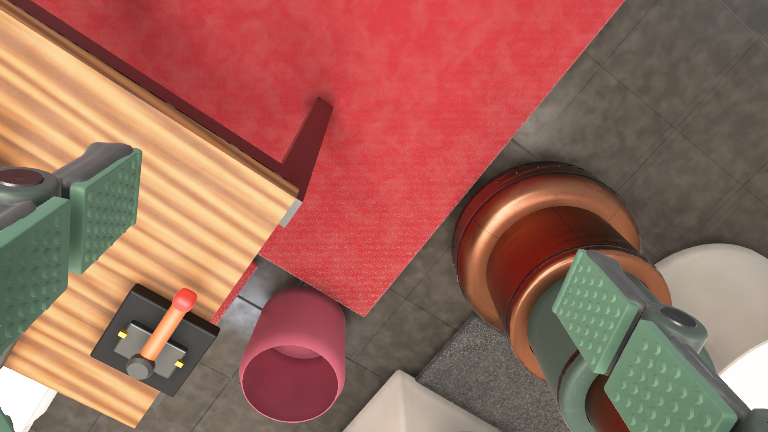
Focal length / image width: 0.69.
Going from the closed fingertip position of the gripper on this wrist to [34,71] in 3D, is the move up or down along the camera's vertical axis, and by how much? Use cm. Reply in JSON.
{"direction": "up", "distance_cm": 18.7}

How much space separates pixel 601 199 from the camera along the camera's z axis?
1406 millimetres

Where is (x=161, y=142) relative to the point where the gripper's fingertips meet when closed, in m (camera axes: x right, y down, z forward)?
(-0.288, -0.103, 0.536)

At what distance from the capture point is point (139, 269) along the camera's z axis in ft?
2.547

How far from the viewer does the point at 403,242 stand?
162.3 cm

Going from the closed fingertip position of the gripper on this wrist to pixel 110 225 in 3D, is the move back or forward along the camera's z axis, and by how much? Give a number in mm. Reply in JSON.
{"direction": "back", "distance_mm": 26}

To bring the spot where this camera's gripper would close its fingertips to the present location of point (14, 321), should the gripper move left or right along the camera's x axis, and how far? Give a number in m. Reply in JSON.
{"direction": "left", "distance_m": 0.068}

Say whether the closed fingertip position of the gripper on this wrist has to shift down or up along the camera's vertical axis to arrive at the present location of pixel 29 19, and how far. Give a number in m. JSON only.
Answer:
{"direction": "up", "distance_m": 0.252}

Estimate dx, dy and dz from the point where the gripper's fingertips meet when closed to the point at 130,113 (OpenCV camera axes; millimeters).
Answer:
(-322, -139, 521)

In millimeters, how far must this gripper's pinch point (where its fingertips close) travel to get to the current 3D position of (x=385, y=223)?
1428

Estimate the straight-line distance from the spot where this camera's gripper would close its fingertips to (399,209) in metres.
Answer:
1.413

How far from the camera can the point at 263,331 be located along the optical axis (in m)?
1.497

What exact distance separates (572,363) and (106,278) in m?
0.809

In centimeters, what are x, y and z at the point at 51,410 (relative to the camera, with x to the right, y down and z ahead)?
(-116.3, 68.0, 186.8)

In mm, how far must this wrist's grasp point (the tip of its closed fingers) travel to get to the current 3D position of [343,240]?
1452

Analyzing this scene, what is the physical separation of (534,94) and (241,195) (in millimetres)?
995

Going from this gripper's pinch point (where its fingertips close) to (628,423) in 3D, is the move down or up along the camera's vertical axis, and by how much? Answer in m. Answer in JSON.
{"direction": "down", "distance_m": 0.046}

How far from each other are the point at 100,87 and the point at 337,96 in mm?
825

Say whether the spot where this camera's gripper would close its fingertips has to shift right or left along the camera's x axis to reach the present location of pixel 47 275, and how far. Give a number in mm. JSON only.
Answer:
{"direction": "left", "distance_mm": 66}

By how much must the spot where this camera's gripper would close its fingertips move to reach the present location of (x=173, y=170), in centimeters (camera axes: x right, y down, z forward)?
(-27.8, -6.8, 55.1)
